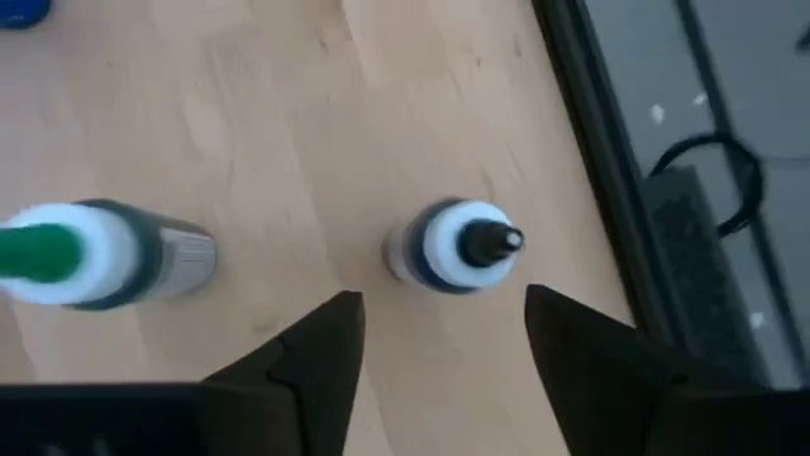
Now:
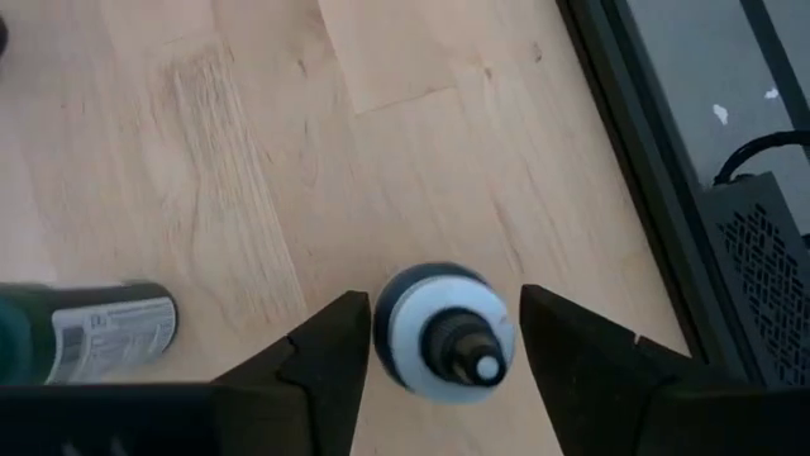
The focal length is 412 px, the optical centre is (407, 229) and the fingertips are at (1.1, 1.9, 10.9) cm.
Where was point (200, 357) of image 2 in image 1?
[235, 287]
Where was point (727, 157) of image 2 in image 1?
[663, 151]
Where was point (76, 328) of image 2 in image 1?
[172, 244]
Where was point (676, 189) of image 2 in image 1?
[624, 174]
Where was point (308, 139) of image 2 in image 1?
[329, 106]
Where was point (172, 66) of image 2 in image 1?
[211, 42]
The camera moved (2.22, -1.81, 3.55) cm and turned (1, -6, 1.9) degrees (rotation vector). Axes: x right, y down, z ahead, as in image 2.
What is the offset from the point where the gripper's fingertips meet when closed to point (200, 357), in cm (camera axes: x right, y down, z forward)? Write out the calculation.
Same point in image 1: (235, 287)
Lens distortion: small
With the camera's turn undone = (235, 287) rotated by (-1, 6, -1.9) degrees = (285, 297)
Shift in x = 285 − 200 = 85 px
Pixels from centre = 285 − 407 = -122 px
Depth = (focal length × move right − pixels from centre × move ahead) ÷ shift = (412 × 2.22 − (-122) × 3.55) ÷ 85 = (914.64 − (-433.1)) ÷ 85 = 1347.74 ÷ 85 = 15.9 cm
Right of the camera = (x − centre x) × depth ÷ focal length = (200 − 407) × 15.9 ÷ 412 = -8.0 cm
Down from the camera = (y − centre y) × depth ÷ focal length = (357 − 229) × 15.9 ÷ 412 = 4.9 cm
Offset = (right, down, depth) − fingertips = (-8.0, 4.9, 15.9) − (1.1, 1.9, 10.9) = (-9.1, 3.0, 5.0) cm
Is that point where the fingertips would close? no
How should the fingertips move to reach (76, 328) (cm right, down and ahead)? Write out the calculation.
Same point in image 1: (172, 244)
Lens distortion: small
With the camera's turn undone = (172, 244) rotated by (-1, 6, -1.9) degrees = (227, 257)
Shift in x = 227 − 76 = 151 px
Pixels from centre = 227 − 407 = -180 px
Depth = (focal length × move right − pixels from centre × move ahead) ÷ shift = (412 × 2.22 − (-180) × 3.55) ÷ 151 = (914.64 − (-639)) ÷ 151 = 1553.64 ÷ 151 = 10.3 cm
Right of the camera = (x − centre x) × depth ÷ focal length = (76 − 407) × 10.3 ÷ 412 = -8.3 cm
Down from the camera = (y − centre y) × depth ÷ focal length = (328 − 229) × 10.3 ÷ 412 = 2.5 cm
Offset = (right, down, depth) − fingertips = (-8.3, 2.5, 10.3) − (1.1, 1.9, 10.9) = (-9.4, 0.6, -0.6) cm
Is that point where the fingertips would close? no
